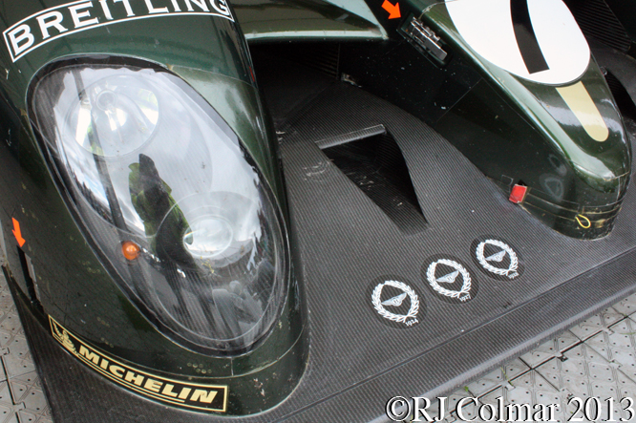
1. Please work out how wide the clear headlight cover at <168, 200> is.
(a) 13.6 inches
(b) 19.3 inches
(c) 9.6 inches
a
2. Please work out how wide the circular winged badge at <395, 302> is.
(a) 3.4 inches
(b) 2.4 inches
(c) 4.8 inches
c
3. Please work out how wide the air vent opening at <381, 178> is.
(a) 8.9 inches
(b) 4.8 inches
b
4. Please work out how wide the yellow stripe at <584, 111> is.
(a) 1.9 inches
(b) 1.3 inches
a
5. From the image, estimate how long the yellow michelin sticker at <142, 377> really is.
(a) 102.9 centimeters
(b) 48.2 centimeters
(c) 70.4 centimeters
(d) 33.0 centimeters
d
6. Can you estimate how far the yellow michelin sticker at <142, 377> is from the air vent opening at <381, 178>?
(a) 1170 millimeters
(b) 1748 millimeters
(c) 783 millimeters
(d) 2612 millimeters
c
